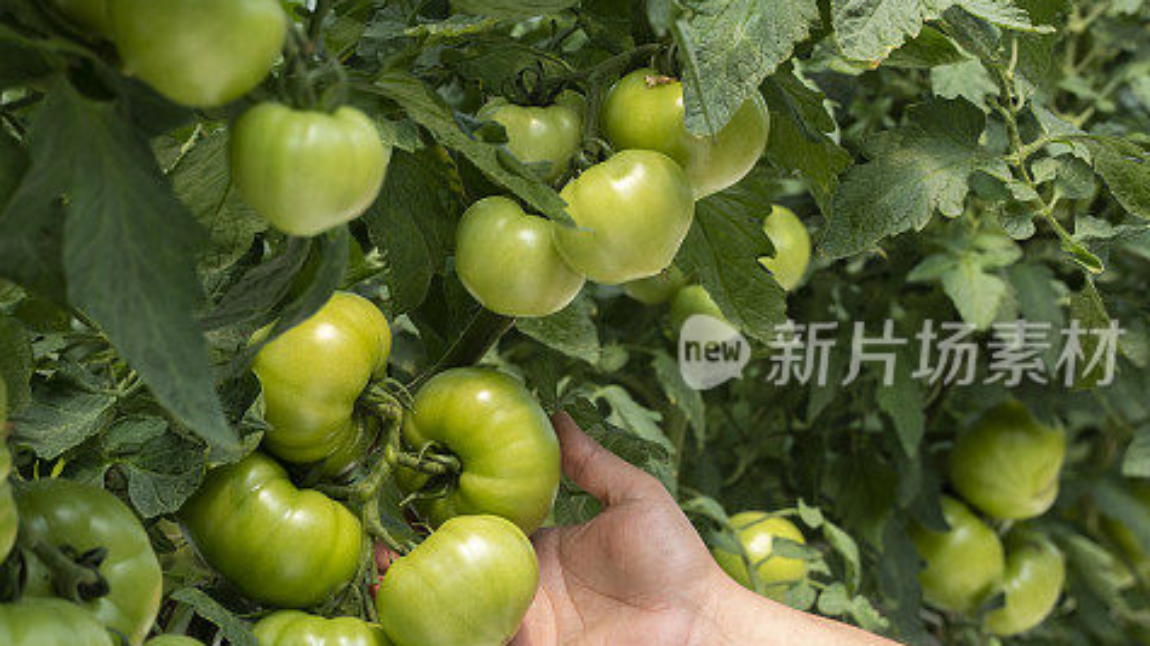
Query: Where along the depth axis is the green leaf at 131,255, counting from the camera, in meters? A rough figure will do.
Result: The green leaf at 131,255 sits about 0.82 meters away.
